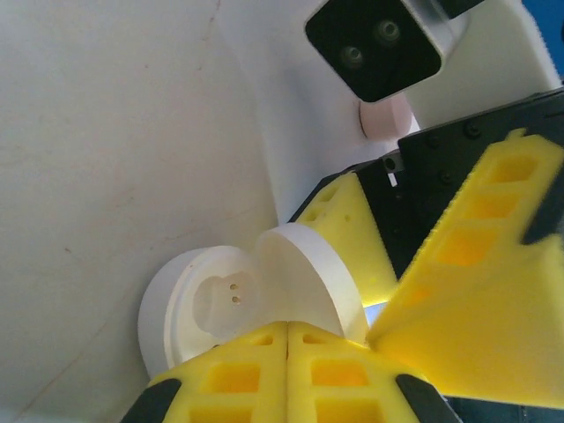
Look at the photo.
Please report the distance between the lens and the charging case at (211, 300). [cm] 9.4 cm
Please report the distance between the lens and the spot at pixel (421, 163). [cm] 13.6 cm
Please report the distance between the lens and the spot at pixel (76, 36). [cm] 8.2 cm
